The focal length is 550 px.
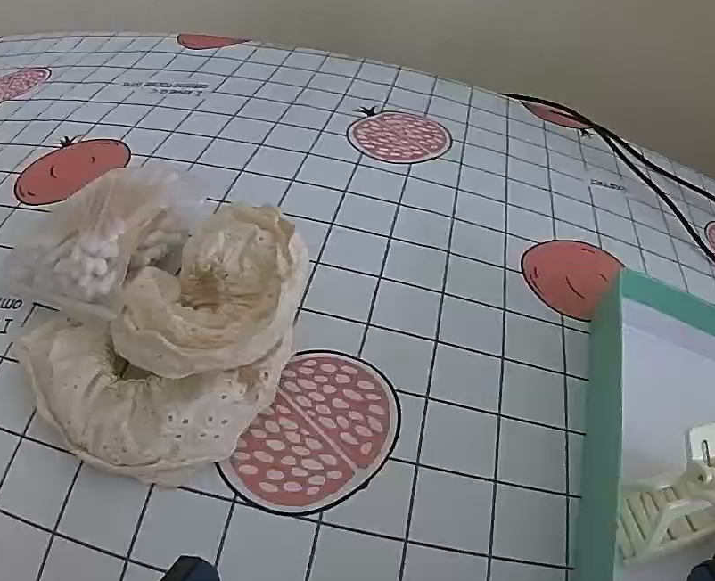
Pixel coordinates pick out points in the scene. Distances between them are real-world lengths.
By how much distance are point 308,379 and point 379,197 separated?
0.12m

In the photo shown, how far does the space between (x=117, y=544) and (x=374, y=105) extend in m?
0.31

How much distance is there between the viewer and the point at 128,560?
14.8cm

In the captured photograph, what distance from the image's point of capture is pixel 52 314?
0.695 feet

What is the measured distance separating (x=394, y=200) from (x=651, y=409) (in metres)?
0.17

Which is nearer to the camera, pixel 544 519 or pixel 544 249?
pixel 544 519

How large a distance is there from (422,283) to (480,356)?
46mm

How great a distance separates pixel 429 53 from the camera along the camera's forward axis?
0.49 m

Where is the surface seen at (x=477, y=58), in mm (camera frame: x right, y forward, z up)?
(102, 478, 223)

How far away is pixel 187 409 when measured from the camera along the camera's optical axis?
0.16 metres

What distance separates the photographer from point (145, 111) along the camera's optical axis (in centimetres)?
33.3

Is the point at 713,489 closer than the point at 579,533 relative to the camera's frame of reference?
Yes

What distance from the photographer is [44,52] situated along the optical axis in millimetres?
410

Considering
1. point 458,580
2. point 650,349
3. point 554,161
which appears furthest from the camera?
point 554,161

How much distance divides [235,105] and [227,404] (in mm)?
240

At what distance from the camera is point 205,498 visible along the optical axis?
167 mm

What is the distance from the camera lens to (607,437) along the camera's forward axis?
0.18 m

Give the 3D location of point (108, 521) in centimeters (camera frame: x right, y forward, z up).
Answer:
(-8.5, 15.6, -7.0)

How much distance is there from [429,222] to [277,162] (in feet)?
0.30

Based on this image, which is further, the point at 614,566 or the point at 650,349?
the point at 650,349

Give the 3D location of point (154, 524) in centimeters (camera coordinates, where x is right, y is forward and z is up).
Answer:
(-6.8, 15.7, -7.1)

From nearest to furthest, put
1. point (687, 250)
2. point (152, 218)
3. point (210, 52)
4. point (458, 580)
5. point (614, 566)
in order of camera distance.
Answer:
point (614, 566) < point (458, 580) < point (152, 218) < point (687, 250) < point (210, 52)

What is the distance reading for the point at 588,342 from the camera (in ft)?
0.78
